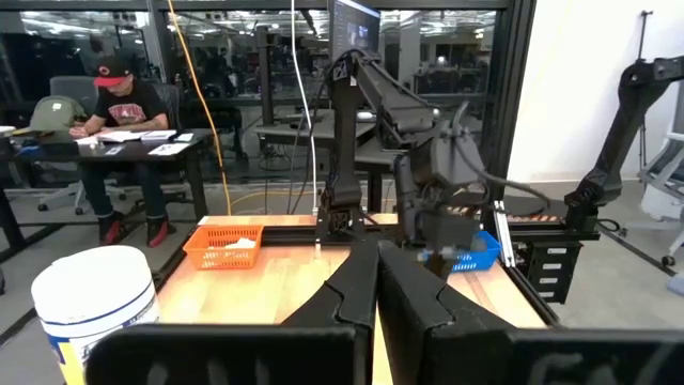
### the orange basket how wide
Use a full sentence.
In reality, the orange basket is 16.4 centimeters wide.

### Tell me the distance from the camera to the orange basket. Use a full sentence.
From where the picture was taken, the orange basket is about 74.6 centimeters away.

